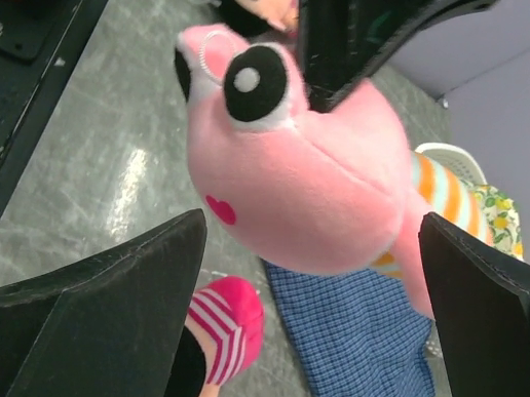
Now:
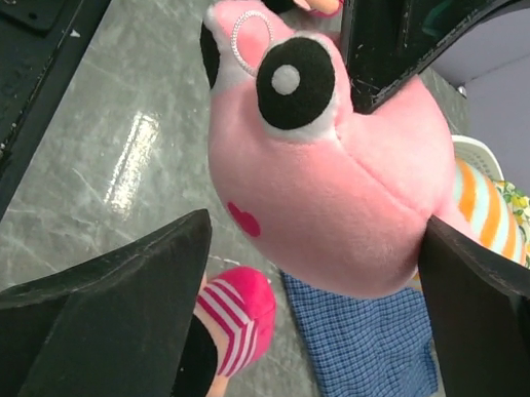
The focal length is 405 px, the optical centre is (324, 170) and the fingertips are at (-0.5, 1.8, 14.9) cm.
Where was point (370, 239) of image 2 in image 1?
[329, 209]
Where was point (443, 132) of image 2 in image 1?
[392, 124]
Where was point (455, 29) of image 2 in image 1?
[393, 36]
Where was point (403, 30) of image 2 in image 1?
[349, 40]
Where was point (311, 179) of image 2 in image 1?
[274, 160]
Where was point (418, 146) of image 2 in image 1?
[368, 133]
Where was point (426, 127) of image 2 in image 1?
[376, 120]
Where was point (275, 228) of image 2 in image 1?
[248, 209]
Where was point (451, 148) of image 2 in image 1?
[403, 137]
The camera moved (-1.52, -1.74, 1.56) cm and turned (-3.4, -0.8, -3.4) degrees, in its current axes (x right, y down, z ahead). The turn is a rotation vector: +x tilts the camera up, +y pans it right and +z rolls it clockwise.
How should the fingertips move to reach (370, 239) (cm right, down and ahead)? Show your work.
In image 1: (329, 209)
Lens distortion: small
Without the rotation = (329, 209) rotated by (3.4, 0.8, 3.4) degrees = (333, 185)
Disparity in y = 185 - 239 = -54 px
Pixels from centre = 185 - 170 = 15 px
Depth = (focal length * move down - pixels from centre * move ahead) / disparity = (405 * (-1.74) - 15 * 1.56) / (-54) = (-704.7 - 23.4) / (-54) = -728.1 / (-54) = 13.5 cm
Right of the camera = (x - centre x) * depth / focal length = (370 - 324) * 13.5 / 405 = 1.5 cm
Down from the camera = (y - centre y) * depth / focal length = (239 - 170) * 13.5 / 405 = 2.3 cm
Offset = (right, down, depth) - fingertips = (1.5, 2.3, 13.5) - (-0.5, 1.8, 14.9) = (2.0, 0.5, -1.4) cm
Between the fingers? maybe
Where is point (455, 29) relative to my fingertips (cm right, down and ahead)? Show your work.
In image 1: (393, 36)
Lens distortion: small
Without the rotation = (393, 36) rotated by (3.4, 0.8, 3.4) degrees = (409, 13)
Disparity in x = 409 - 455 = -46 px
Pixels from centre = 409 - 324 = 85 px
Depth = (focal length * move right - pixels from centre * move ahead) / disparity = (405 * (-1.52) - 85 * 1.56) / (-46) = (-615.6 - 132.6) / (-46) = -748.2 / (-46) = 16.3 cm
Right of the camera = (x - centre x) * depth / focal length = (455 - 324) * 16.3 / 405 = 5.3 cm
Down from the camera = (y - centre y) * depth / focal length = (29 - 170) * 16.3 / 405 = -5.7 cm
Offset = (right, down, depth) - fingertips = (5.3, -5.7, 16.3) - (-0.5, 1.8, 14.9) = (5.8, -7.5, 1.4) cm
Between the fingers? no
